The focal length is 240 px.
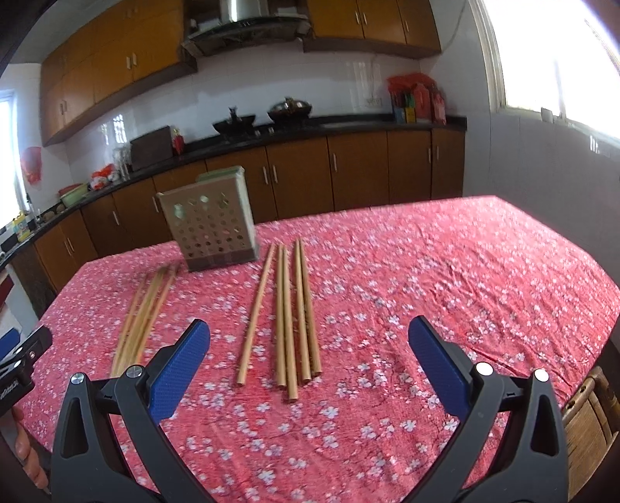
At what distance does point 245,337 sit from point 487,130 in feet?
6.330

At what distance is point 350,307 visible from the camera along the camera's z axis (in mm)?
266

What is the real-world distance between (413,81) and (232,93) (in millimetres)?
1486

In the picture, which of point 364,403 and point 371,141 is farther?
point 371,141

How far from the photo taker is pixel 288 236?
1.431 feet

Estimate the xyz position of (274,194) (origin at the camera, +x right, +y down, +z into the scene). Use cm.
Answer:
(-21.7, -35.4, 145.4)

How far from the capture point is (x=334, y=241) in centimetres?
40.5

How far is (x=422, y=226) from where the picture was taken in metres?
0.421

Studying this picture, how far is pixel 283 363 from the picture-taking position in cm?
20.4

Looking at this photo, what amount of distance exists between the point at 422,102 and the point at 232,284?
1.924 metres

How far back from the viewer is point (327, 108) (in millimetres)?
1723

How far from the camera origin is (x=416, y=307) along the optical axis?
0.813 feet

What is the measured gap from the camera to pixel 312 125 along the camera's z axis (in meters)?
1.650

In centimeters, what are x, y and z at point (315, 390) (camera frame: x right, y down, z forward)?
(0.5, 12.0, 18.1)

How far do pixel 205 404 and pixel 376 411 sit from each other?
0.149 metres

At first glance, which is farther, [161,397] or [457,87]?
[457,87]

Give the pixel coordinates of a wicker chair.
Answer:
(589, 418)

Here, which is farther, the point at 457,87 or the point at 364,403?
the point at 457,87
